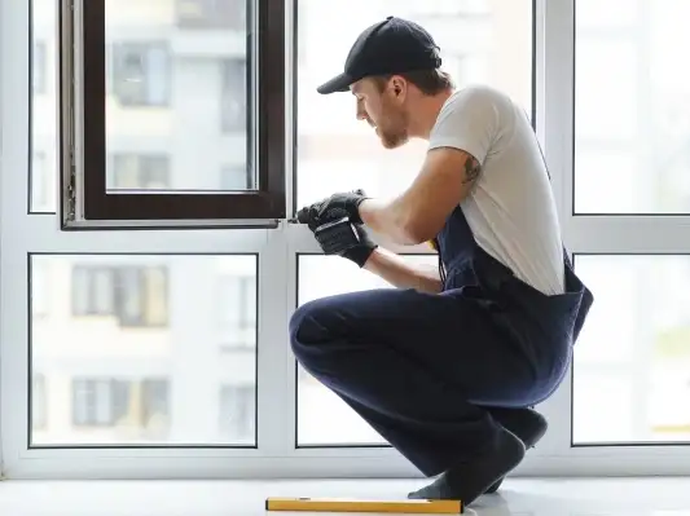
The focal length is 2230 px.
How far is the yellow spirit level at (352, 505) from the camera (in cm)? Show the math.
Endpoints: (265, 504), (463, 506)
Actual span ≈ 37.8 cm
Apparent span = sqrt((463 - 265)^2 + (506 - 504)^2) = 198 px
Depth = focal length * actual span / apparent span = 2230 * 37.8 / 198 = 425.7 cm
